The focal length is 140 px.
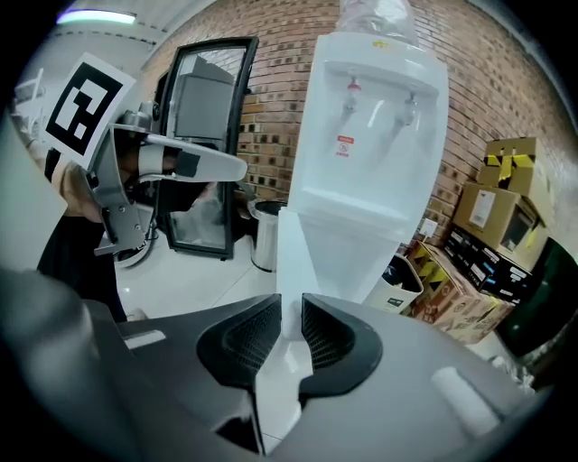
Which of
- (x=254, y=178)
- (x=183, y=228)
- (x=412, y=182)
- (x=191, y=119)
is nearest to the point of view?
(x=412, y=182)

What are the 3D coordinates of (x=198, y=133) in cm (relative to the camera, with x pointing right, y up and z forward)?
(-39.7, 40.2, 44.4)

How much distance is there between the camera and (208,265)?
1.952 feet

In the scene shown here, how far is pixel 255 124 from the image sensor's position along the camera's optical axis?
0.651 m

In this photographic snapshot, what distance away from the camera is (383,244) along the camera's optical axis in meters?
0.305

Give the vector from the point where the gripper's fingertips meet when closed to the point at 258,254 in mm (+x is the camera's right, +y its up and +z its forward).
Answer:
(-150, -77, 531)

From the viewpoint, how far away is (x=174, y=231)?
57.6 centimetres

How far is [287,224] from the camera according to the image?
0.242 m

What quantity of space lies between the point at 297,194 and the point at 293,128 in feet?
1.740

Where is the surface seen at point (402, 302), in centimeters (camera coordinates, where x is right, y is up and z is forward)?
(39.5, -26.7, 36.8)

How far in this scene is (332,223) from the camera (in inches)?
11.08

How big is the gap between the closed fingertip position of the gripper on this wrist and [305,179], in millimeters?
239

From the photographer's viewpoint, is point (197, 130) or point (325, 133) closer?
point (325, 133)

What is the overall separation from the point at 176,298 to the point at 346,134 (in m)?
0.763

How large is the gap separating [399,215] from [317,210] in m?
0.179

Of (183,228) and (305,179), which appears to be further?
(183,228)

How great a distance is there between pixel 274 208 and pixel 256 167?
0.276 m

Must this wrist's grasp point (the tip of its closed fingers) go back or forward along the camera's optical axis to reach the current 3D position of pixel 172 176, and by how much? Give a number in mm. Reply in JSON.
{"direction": "back", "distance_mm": 21}

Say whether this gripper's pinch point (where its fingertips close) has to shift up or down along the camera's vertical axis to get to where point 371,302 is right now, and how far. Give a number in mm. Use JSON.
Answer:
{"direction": "down", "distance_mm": 219}

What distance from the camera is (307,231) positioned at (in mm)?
348

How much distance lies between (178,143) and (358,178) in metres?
0.303

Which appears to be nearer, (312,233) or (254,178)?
(312,233)

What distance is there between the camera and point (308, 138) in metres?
0.247

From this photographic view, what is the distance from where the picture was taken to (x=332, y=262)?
37.5 cm

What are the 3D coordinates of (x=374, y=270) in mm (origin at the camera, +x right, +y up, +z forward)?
(234, -119, 339)

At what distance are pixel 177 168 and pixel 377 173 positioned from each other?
12.80 inches

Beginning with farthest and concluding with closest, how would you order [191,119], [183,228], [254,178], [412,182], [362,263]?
[254,178] > [183,228] > [191,119] > [362,263] > [412,182]
